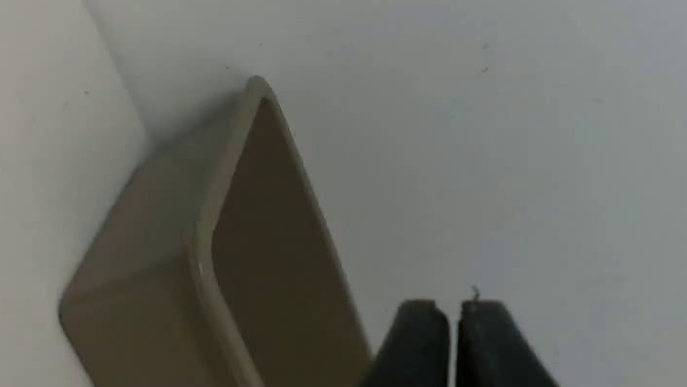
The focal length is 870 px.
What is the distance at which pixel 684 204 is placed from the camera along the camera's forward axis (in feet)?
2.042

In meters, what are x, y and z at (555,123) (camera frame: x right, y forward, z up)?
(0.148, 0.598, 0.049)

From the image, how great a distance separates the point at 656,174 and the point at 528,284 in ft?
0.427

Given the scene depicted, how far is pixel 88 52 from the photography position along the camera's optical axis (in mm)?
567

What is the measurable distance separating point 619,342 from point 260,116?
0.345m

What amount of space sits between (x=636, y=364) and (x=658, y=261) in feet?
0.327

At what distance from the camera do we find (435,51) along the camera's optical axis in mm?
577

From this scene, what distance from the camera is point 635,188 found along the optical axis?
619 millimetres

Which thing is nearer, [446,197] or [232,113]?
[232,113]

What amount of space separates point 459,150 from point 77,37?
26.0 cm

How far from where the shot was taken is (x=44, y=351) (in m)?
0.443

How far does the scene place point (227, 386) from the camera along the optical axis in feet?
1.383

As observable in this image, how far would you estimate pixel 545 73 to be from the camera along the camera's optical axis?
58.0cm

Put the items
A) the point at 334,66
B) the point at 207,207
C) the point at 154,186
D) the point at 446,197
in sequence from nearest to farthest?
1. the point at 207,207
2. the point at 154,186
3. the point at 334,66
4. the point at 446,197

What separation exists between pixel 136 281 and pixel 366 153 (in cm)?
22.6

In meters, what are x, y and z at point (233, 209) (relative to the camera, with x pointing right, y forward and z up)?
(-0.073, 0.597, -0.010)

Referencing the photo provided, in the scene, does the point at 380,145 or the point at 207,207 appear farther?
the point at 380,145

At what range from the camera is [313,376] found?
0.675 meters

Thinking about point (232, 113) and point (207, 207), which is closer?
point (207, 207)

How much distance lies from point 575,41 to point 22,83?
0.335 meters

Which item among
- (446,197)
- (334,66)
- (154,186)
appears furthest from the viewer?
(446,197)

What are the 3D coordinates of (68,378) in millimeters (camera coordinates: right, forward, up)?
(-134, 456, -90)

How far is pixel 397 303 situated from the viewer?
682 millimetres
